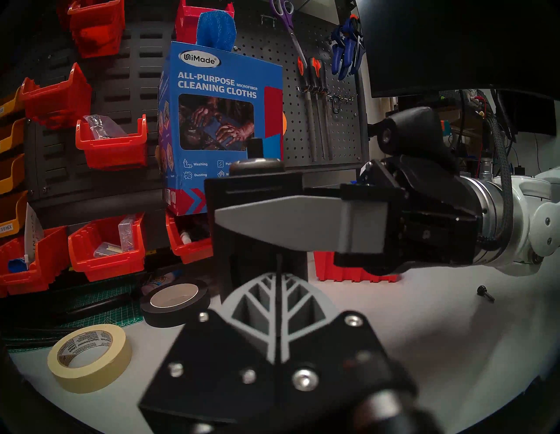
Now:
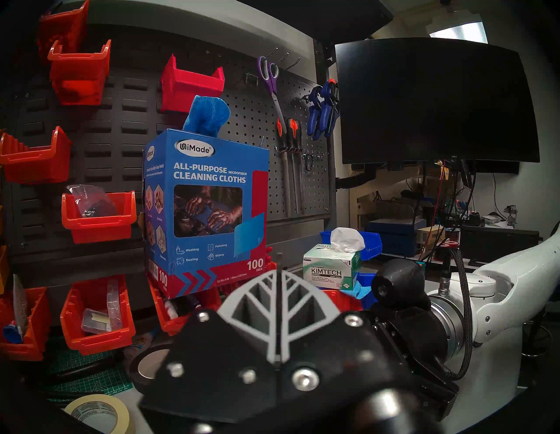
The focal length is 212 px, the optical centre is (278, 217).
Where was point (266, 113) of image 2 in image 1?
[285, 53]
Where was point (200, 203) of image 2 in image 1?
[207, 114]
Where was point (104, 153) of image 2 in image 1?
[123, 96]
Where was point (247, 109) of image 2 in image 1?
[264, 50]
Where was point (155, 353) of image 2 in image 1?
[172, 288]
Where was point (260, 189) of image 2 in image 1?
[274, 107]
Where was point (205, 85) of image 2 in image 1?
hidden
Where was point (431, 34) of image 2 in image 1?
out of view
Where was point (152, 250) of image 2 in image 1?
[166, 177]
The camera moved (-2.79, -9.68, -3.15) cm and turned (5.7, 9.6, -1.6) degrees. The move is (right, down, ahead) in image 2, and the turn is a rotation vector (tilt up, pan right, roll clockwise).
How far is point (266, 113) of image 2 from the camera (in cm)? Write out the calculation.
In image 1: (285, 53)
Lens distortion: too large to triangulate
Depth: about 63.1 cm
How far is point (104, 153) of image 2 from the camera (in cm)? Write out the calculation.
In image 1: (123, 96)
Lens distortion: too large to triangulate
Depth: about 38.1 cm
